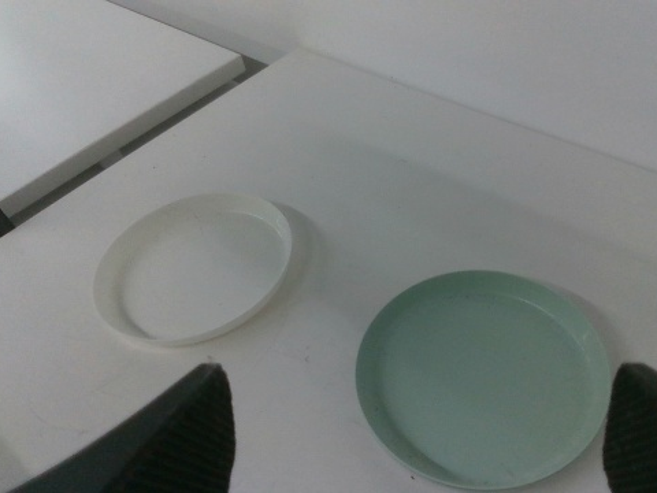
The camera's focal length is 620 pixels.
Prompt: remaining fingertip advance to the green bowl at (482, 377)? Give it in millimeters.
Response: In the gripper's forward direction, the gap from the tips to the green bowl at (482, 377) measures 313mm.

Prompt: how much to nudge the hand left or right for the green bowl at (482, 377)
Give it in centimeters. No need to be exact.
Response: The arm's lateral step to align the jaws with the green bowl at (482, 377) is 6cm to the right.

